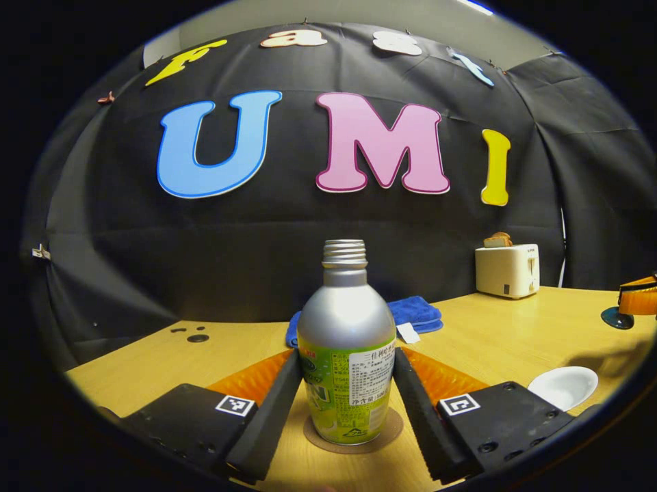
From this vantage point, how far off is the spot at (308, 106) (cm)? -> 35.6 cm
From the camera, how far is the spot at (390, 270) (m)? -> 0.409 m
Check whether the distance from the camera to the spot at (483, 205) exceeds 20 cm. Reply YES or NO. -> YES
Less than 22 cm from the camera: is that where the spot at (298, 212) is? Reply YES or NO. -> NO
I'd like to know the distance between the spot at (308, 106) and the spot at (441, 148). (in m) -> 0.305 m
